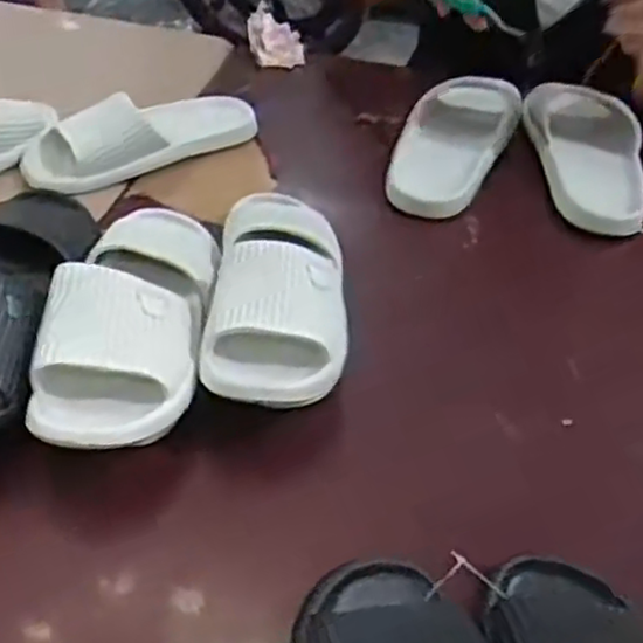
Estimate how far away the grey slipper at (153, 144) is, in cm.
88.8
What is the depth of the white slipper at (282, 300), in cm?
66.6
